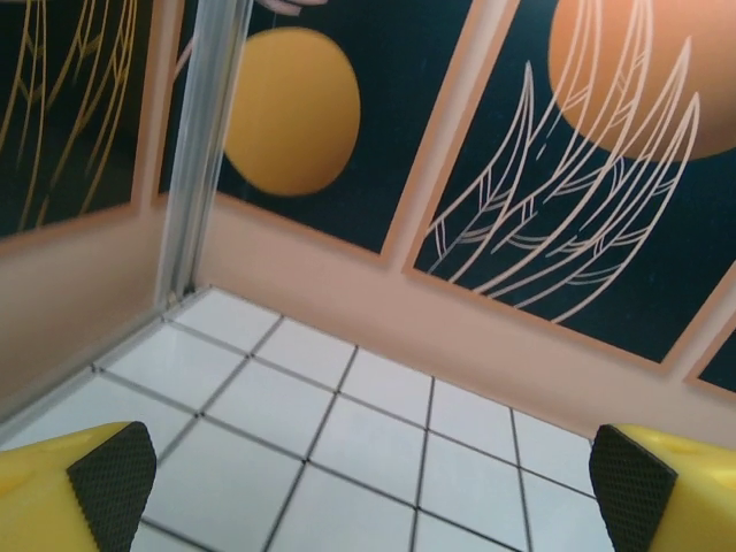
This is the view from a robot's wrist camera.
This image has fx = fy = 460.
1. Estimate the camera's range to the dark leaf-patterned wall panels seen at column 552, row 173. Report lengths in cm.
approx. 47.4 cm
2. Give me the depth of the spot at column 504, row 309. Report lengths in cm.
approx. 53.6 cm
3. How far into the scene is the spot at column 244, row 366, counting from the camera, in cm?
approx. 46.5 cm
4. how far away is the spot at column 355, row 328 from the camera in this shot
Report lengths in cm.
approx. 57.5 cm
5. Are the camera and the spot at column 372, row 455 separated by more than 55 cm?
no
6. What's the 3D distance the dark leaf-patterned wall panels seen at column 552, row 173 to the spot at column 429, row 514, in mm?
approx. 352 mm
